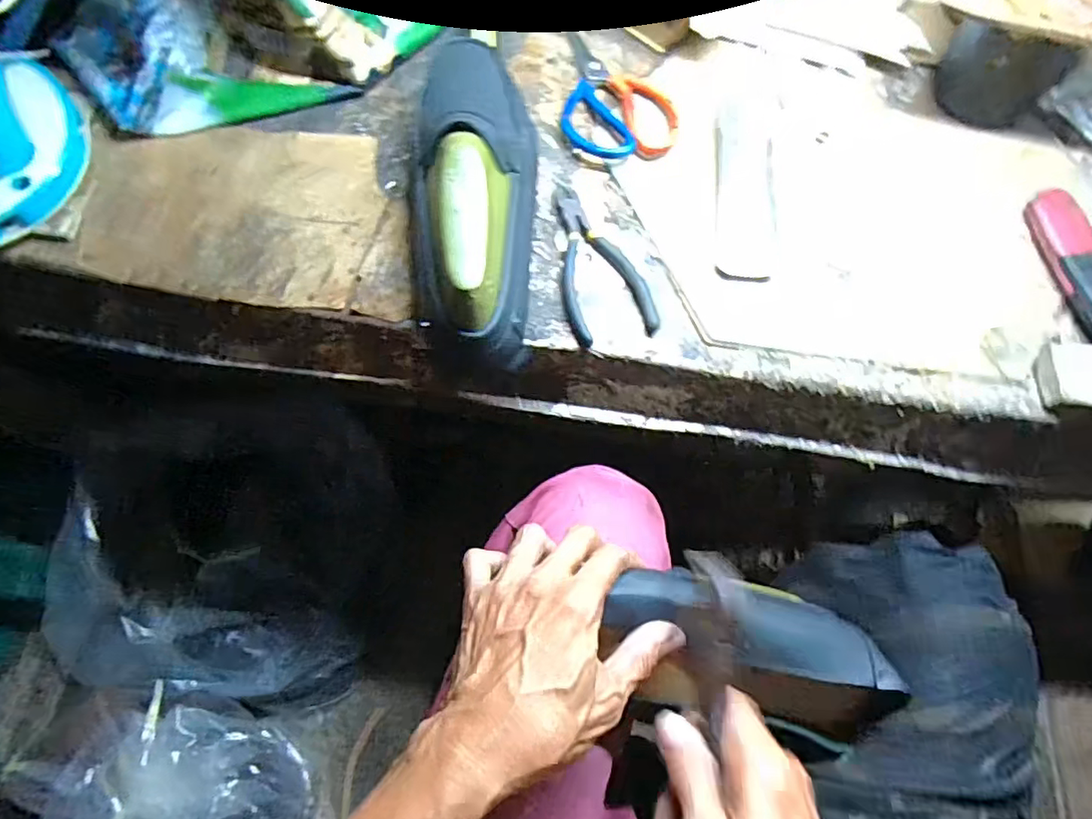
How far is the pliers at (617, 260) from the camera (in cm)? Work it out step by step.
Edge pixels: (557, 183), (654, 334)
Actual size across the line of sight ≈ 14.6 cm
Size in the image = √((654 - 557)² + (334 - 183)²) = 179 px
Focal length ≈ 590 px
Distance = focal length · actual size / size in the image = 590 · 14.6 / 179 = 48.1 cm
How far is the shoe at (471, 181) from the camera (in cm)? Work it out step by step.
Edge pixels: (486, 43), (467, 357)
Actual size across the line of sight ≈ 23.7 cm
Size in the image = √((486 - 467)² + (357 - 43)²) = 315 px
Distance = focal length · actual size / size in the image = 590 · 23.7 / 315 = 44.4 cm
